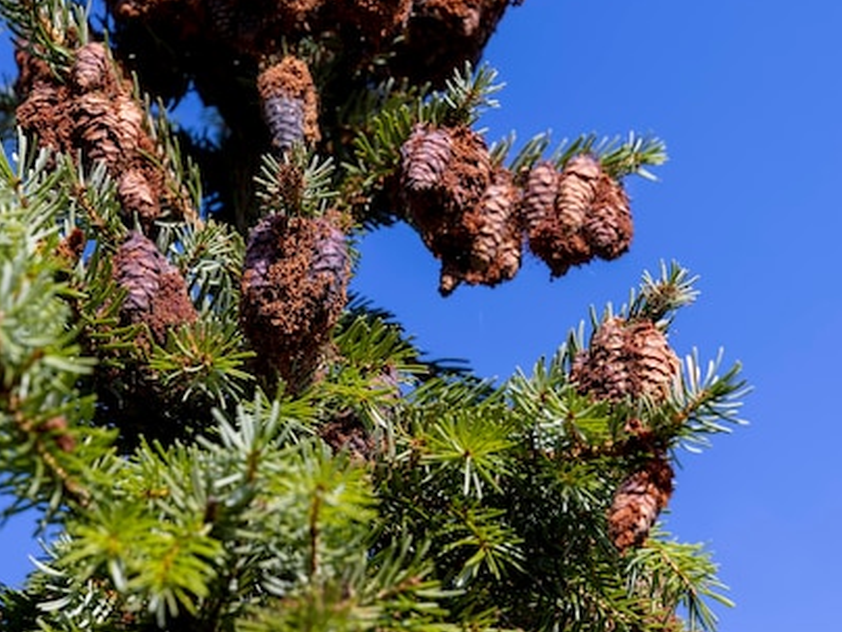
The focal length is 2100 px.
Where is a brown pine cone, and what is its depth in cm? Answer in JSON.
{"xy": [292, 293], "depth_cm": 86.7}
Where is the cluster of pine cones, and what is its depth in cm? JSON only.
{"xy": [507, 209], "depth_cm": 95.2}
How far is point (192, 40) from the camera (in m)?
1.07
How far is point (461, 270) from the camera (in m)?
0.96
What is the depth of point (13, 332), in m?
0.71
